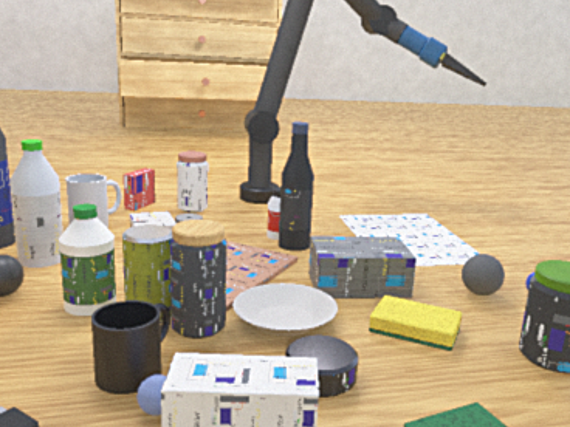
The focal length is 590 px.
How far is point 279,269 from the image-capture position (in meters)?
0.977

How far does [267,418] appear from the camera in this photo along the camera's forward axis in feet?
1.731

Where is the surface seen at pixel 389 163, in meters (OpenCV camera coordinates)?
(0.334, -0.160, 1.871)

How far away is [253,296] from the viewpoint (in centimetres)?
85.6

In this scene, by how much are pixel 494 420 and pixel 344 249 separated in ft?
1.257

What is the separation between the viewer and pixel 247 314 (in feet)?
2.668

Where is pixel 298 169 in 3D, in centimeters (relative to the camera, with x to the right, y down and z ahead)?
(2.4, -7.8, 104.5)

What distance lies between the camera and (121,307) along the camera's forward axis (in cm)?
69.4

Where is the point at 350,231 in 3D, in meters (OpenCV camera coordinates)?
(0.135, 0.037, 1.209)

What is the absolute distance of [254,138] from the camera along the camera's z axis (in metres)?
1.322

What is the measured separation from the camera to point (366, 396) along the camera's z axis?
2.162ft

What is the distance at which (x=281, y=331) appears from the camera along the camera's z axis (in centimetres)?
76.3

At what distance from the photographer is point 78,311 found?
81.9 centimetres

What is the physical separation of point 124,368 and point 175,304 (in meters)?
0.133
